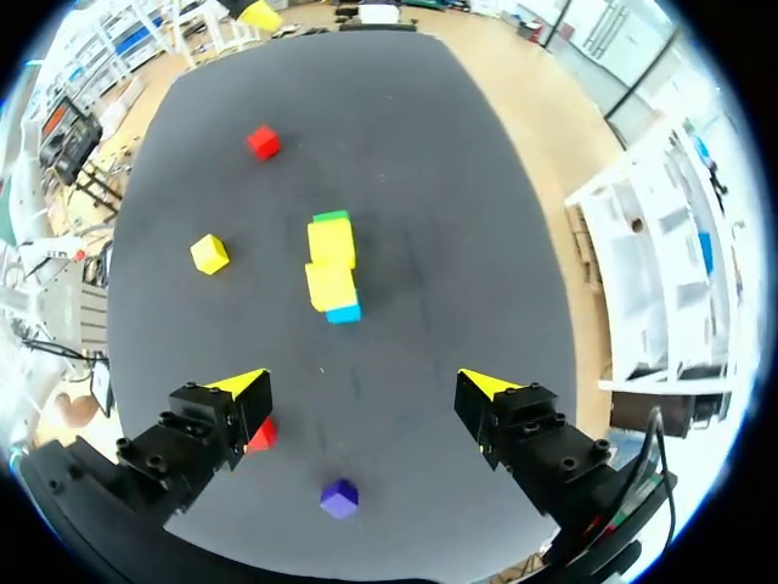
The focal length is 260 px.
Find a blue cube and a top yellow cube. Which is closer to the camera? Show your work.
Blue cube: at (344, 315), depth ≈ 24.0 cm
Top yellow cube: at (331, 240), depth ≈ 18.2 cm
Comparison: 18.2 < 24.0
Answer: top yellow cube
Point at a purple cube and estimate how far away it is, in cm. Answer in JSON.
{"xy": [338, 499], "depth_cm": 19.1}
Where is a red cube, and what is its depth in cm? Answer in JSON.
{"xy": [263, 142], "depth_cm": 26.7}
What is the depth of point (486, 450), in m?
0.070
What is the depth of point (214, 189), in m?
0.282
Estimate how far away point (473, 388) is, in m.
0.089
